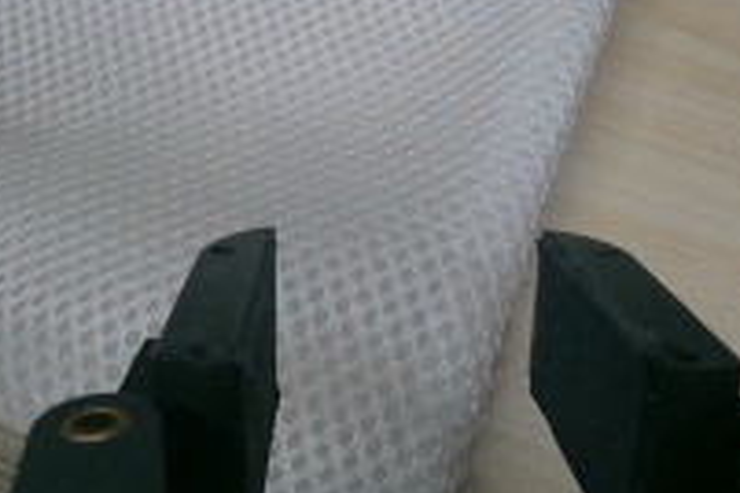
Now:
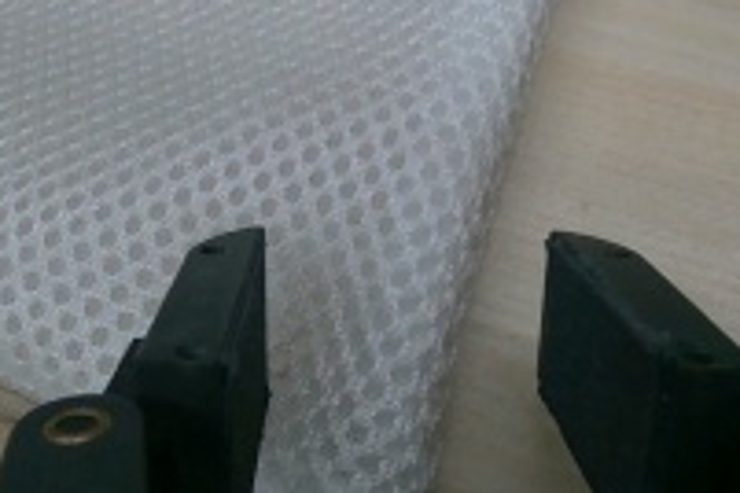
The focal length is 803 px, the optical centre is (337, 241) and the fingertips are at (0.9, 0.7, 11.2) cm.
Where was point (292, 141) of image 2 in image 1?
[342, 262]
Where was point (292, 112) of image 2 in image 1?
[343, 236]
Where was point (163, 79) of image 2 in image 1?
[228, 203]
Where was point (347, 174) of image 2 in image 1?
[387, 297]
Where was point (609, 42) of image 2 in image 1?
[609, 191]
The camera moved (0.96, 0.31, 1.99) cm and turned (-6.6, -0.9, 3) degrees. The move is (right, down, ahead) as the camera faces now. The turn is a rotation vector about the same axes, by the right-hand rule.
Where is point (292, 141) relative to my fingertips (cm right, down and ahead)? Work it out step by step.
Same point in image 1: (342, 262)
Lens distortion: small
Corrected for the turn = (342, 262) rotated by (6.6, 0.9, -3) degrees = (353, 169)
Disparity in x = 353 − 292 = 61 px
Pixels from centre = 353 − 337 = 16 px
Depth = (focal length × move right − pixels from centre × move ahead) ÷ disparity = (803 × 0.96 − 16 × 1.99) ÷ 61 = (770.88 − 31.84) ÷ 61 = 739.04 ÷ 61 = 12.1 cm
Right of the camera = (x − centre x) × depth ÷ focal length = (292 − 337) × 12.1 ÷ 803 = -0.7 cm
Down from the camera = (y − centre y) × depth ÷ focal length = (141 − 241) × 12.1 ÷ 803 = -1.5 cm
From the fingertips = (right, down, depth) − fingertips = (-0.7, -1.5, 12.1) − (0.9, 0.7, 11.2) = (-1.6, -2.2, 0.9) cm
Between the fingers? maybe
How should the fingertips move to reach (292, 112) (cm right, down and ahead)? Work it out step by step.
Same point in image 1: (343, 236)
Lens distortion: small
Corrected for the turn = (343, 236) rotated by (6.6, 0.9, -3) degrees = (353, 142)
Disparity in x = 353 − 292 = 61 px
Pixels from centre = 353 − 337 = 16 px
Depth = (focal length × move right − pixels from centre × move ahead) ÷ disparity = (803 × 0.96 − 16 × 1.99) ÷ 61 = (770.88 − 31.84) ÷ 61 = 739.04 ÷ 61 = 12.1 cm
Right of the camera = (x − centre x) × depth ÷ focal length = (292 − 337) × 12.1 ÷ 803 = -0.7 cm
Down from the camera = (y − centre y) × depth ÷ focal length = (112 − 241) × 12.1 ÷ 803 = -1.9 cm
From the fingertips = (right, down, depth) − fingertips = (-0.7, -1.9, 12.1) − (0.9, 0.7, 11.2) = (-1.6, -2.6, 0.9) cm
Between the fingers? no
